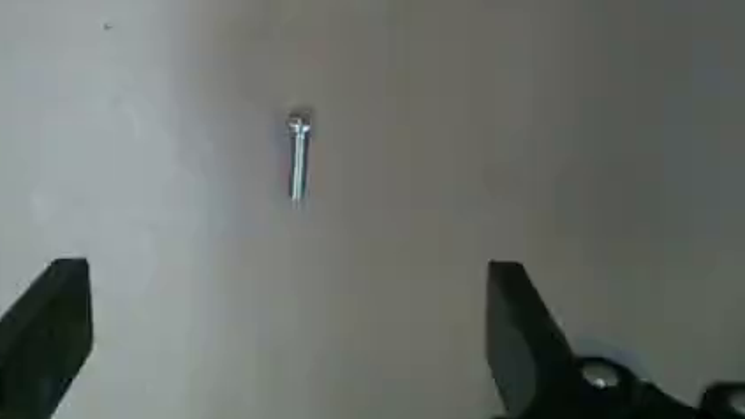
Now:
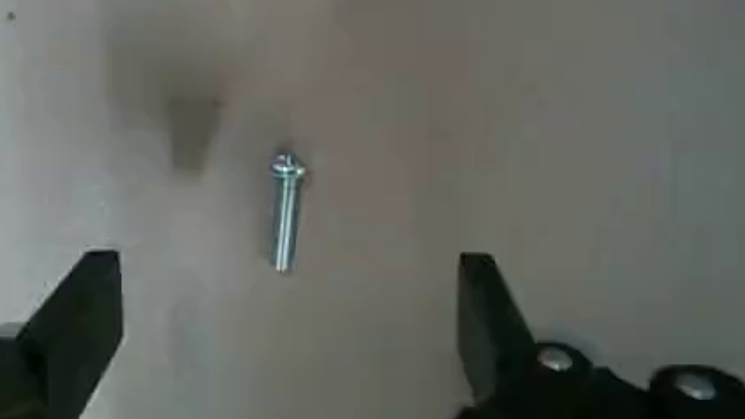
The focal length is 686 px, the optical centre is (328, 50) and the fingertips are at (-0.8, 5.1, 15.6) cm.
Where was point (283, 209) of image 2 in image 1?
[296, 158]
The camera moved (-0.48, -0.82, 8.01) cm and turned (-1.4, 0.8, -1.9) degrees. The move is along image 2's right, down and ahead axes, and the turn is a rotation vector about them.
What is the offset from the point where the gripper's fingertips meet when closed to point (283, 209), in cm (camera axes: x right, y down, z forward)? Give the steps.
In image 1: (296, 158)
Lens distortion: small
With the camera's turn undone = (296, 158) rotated by (1.4, -0.8, 1.9) degrees = (283, 140)
Disparity in y = 140 - 209 = -69 px
Pixels from centre = 140 - 50 = 90 px
Depth = (focal length * move down - pixels from centre * move ahead) / disparity = (686 * (-0.82) - 90 * 8.01) / (-69) = (-562.52 - 720.9) / (-69) = -1283.42 / (-69) = 18.6 cm
Right of the camera = (x - centre x) * depth / focal length = (283 - 328) * 18.6 / 686 = -1.2 cm
Down from the camera = (y - centre y) * depth / focal length = (209 - 50) * 18.6 / 686 = 4.3 cm
From the fingertips = (right, down, depth) - fingertips = (-1.2, 4.3, 18.6) - (-0.8, 5.1, 15.6) = (-0.4, -0.8, 3.0) cm
Would the fingertips close on that exact spot? no
